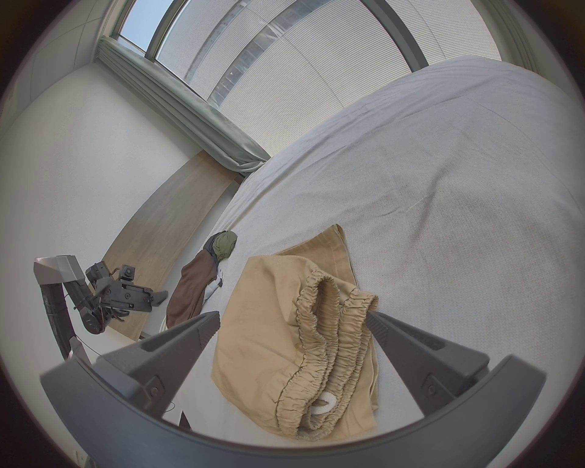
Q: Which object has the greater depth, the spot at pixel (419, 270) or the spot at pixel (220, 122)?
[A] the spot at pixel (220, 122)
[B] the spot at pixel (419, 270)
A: A
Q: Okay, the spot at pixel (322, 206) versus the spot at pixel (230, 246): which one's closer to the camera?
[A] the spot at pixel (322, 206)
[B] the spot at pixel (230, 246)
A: A
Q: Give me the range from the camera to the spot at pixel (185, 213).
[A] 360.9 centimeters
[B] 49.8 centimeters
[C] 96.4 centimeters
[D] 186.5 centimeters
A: C
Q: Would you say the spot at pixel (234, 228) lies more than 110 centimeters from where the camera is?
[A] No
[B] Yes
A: A
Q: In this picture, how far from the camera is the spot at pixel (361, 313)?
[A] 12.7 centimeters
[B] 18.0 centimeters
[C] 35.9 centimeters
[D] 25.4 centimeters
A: A
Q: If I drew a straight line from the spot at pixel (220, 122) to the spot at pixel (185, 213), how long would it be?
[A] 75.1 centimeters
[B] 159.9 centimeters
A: A
